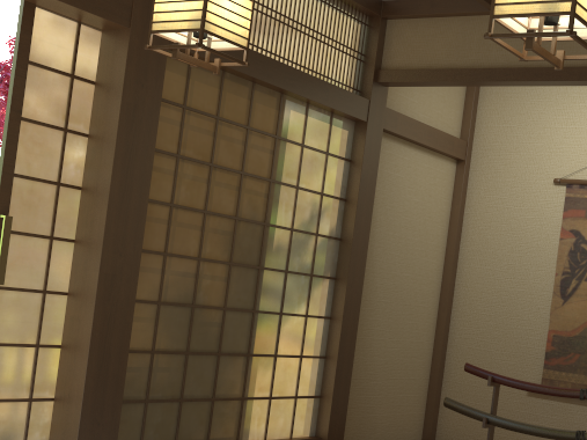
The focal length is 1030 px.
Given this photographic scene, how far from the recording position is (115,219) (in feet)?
15.9

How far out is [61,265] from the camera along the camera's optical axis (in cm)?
487

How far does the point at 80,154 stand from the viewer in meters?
4.92

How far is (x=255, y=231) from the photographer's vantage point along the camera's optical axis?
229 inches

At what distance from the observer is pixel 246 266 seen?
5.75 metres

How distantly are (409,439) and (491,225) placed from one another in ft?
5.49

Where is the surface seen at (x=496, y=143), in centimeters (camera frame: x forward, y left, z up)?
(751, -149, 57)

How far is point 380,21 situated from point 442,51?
1.56 feet

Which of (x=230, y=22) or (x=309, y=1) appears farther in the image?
(x=309, y=1)

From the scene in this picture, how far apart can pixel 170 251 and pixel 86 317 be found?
66 centimetres

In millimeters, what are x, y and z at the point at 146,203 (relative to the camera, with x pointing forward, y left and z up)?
(4993, 701, 77)

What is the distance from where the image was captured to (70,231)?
4894mm

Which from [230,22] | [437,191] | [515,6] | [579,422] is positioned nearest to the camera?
[515,6]

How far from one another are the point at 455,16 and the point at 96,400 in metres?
3.18

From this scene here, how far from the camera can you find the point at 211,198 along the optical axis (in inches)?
216

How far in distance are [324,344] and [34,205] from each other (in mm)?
2334

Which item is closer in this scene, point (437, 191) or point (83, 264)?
point (83, 264)

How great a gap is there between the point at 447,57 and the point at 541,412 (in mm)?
2574

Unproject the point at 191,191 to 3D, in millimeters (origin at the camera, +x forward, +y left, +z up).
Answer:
(5375, 523, 143)

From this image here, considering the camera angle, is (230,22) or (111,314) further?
(111,314)

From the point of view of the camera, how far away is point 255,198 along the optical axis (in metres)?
5.79

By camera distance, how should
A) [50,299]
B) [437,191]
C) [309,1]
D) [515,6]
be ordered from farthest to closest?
[437,191] > [309,1] > [50,299] > [515,6]

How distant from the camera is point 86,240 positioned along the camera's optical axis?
191 inches
